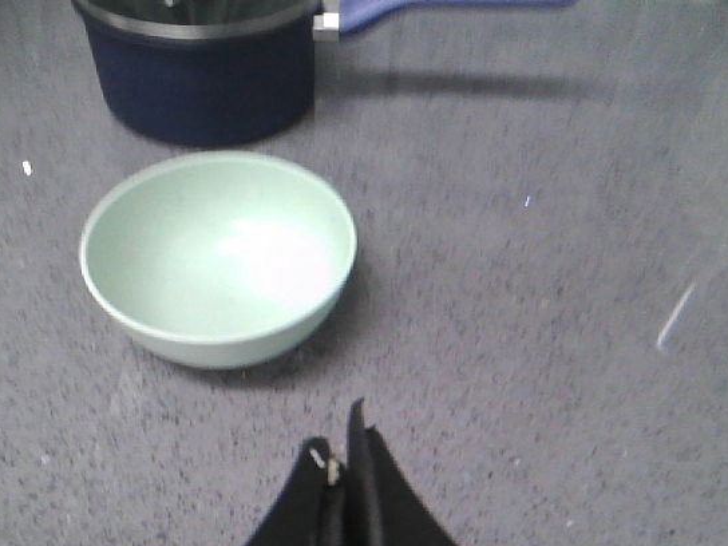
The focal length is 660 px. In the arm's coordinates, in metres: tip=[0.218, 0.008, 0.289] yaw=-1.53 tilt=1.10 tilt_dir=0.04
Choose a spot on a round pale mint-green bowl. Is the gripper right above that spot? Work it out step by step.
Round pale mint-green bowl: pixel (218, 254)
Where the gripper would land: below the picture
Offset right in the picture ~ -0.073 m
Offset up in the picture ~ 0.231 m
Picture right, in the arm's axes = (cos(yaw), sin(yaw)) = (cos(-1.53), sin(-1.53)) = (0.041, -0.999)
Picture up, in the arm's axes = (-sin(yaw), cos(yaw)) = (0.999, 0.041)
Move = offset right * picture right + offset up * picture up = -0.073 * (0.041, -0.999) + 0.231 * (0.999, 0.041) = (0.228, 0.082) m
Target = tip + move = (0.218, 0.008) + (0.228, 0.082) = (0.446, 0.090) m
Length of the move = sqrt(0.228**2 + 0.082**2) = 0.242 m
Lined up (within 0.02 m)? 0.242 >= 0.02, so no
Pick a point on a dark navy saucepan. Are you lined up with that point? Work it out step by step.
Dark navy saucepan: pixel (194, 72)
Where the gripper would land: below the picture
Offset right in the picture ~ -0.089 m
Offset up in the picture ~ 0.327 m
Picture right, in the arm's axes = (cos(yaw), sin(yaw)) = (cos(-1.53), sin(-1.53)) = (0.041, -0.999)
Picture up, in the arm's axes = (-sin(yaw), cos(yaw)) = (0.999, 0.041)
Move = offset right * picture right + offset up * picture up = -0.089 * (0.041, -0.999) + 0.327 * (0.999, 0.041) = (0.323, 0.102) m
Target = tip + move = (0.218, 0.008) + (0.323, 0.102) = (0.541, 0.110) m
Length of the move = sqrt(0.323**2 + 0.102**2) = 0.339 m
Lined up (within 0.02 m)? 0.339 >= 0.02, so no
